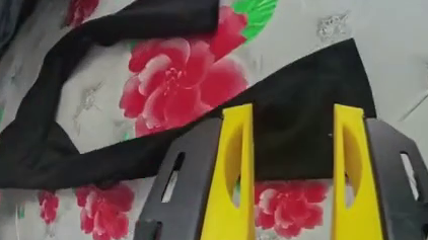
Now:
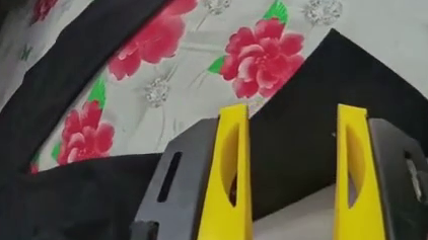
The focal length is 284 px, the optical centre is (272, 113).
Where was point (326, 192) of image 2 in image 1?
out of view
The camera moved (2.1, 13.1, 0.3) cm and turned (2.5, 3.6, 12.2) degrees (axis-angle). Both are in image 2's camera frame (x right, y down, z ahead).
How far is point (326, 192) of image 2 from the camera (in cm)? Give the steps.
Match in image 1: out of view, so can't triangulate
Depth: about 21.1 cm
